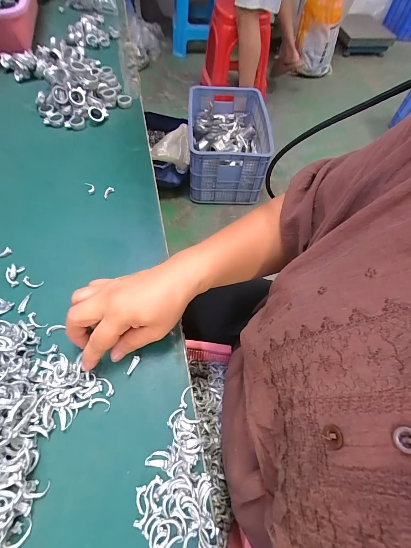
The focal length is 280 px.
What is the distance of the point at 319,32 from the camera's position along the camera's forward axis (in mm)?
2064

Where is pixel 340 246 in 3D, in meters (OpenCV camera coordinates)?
(0.102, -0.021, 0.211)

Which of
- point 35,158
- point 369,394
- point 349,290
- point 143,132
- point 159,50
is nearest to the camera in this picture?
point 369,394

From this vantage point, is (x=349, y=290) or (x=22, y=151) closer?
(x=349, y=290)

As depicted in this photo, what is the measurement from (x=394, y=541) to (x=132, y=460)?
19.8cm

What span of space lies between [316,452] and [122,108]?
0.571 metres

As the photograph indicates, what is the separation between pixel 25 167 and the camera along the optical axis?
418 millimetres

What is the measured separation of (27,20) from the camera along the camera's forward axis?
0.516 meters

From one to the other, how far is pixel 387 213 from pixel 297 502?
0.652 ft

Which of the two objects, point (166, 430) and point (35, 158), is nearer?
point (166, 430)

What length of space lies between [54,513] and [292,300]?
0.263 metres

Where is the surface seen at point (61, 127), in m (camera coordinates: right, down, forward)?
(-0.244, -0.247, 0.469)

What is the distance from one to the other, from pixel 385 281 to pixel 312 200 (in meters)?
0.158

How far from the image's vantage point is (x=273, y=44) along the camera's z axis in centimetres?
219.8

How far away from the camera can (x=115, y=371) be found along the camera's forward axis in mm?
282

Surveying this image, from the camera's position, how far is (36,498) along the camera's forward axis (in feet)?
0.753

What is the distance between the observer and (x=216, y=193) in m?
1.295

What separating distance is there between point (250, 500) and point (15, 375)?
0.876 feet

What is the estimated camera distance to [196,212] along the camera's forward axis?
4.329ft

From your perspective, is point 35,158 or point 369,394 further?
point 35,158

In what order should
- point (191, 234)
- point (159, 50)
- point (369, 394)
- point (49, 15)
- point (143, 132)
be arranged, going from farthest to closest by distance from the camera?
1. point (159, 50)
2. point (191, 234)
3. point (49, 15)
4. point (143, 132)
5. point (369, 394)

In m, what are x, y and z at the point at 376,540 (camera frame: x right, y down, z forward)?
(0.082, 0.128, 0.133)

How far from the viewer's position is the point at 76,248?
357 mm
